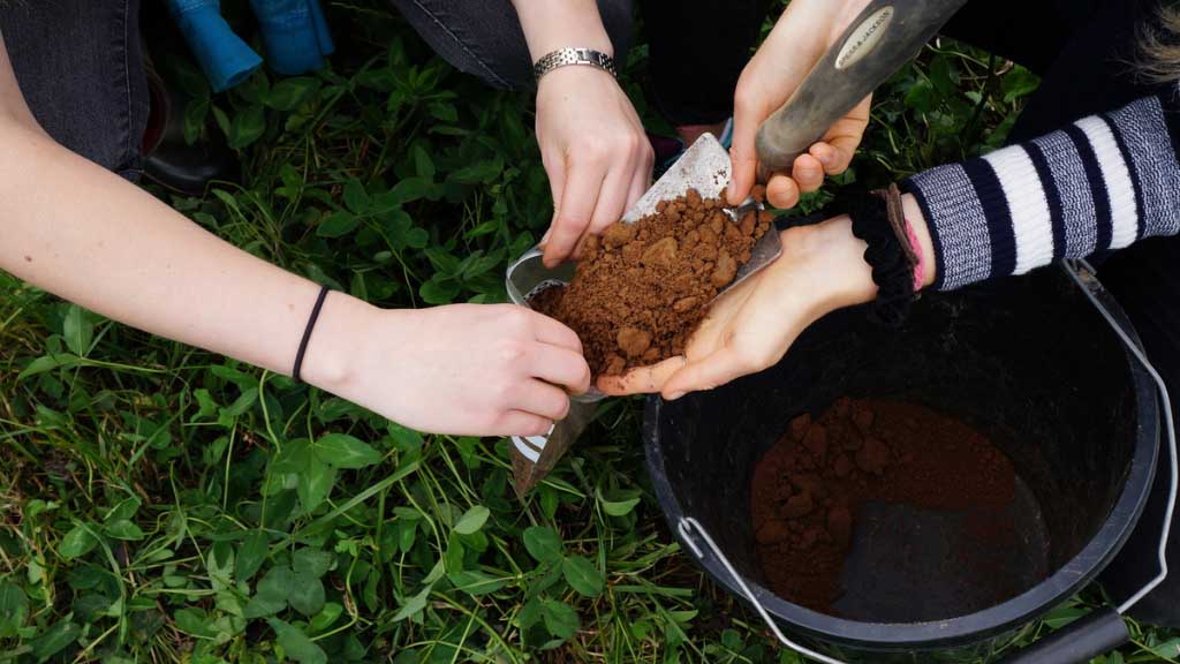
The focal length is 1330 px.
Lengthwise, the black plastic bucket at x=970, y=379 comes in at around 0.337 metres.
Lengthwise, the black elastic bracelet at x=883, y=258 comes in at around 0.078 metres.
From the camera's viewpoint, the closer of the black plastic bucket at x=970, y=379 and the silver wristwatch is the silver wristwatch.
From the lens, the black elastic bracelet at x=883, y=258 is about 0.743 metres away.
